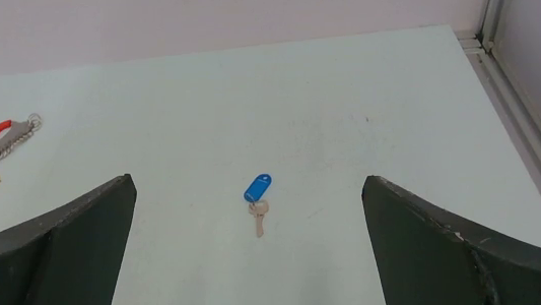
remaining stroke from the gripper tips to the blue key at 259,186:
20 centimetres
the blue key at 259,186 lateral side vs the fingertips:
Right
